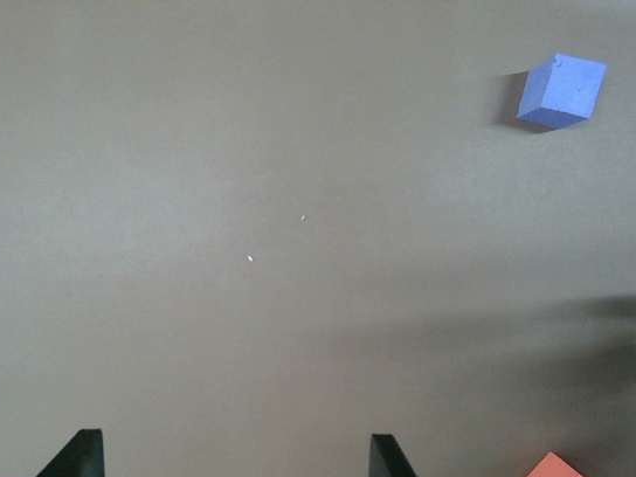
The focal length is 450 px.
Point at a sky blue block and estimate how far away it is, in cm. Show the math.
Pixel: (561, 88)
Edge pixels: (552, 128), (570, 56)
Apparent size = √((570 − 552)² + (128 − 56)²) = 74 px
Real size ≈ 8.4 cm
Depth = focal length × real size ÷ apparent size = 450 × 8.4 ÷ 74 = 51.1 cm
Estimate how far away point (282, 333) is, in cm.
62.7
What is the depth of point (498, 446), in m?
0.636
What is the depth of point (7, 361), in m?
0.643
